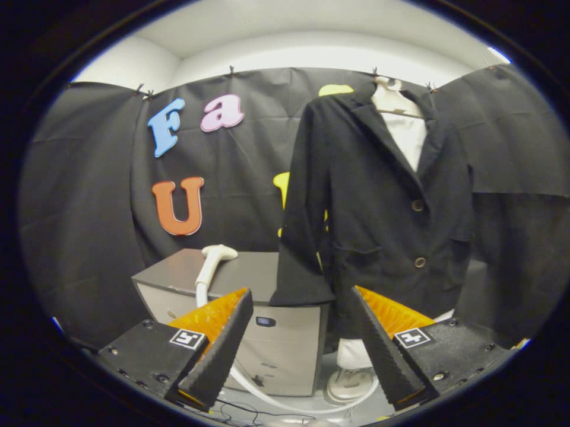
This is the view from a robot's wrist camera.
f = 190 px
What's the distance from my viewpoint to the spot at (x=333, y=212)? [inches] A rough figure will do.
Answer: Around 14 inches.
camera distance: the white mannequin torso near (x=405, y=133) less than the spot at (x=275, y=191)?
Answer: Yes.
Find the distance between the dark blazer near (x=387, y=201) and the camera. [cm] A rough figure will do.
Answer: Around 32 centimetres.
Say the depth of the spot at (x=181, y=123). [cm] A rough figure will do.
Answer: Around 74 centimetres.
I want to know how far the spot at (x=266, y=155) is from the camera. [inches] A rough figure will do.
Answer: Around 30 inches.
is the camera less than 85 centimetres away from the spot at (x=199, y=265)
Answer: Yes.
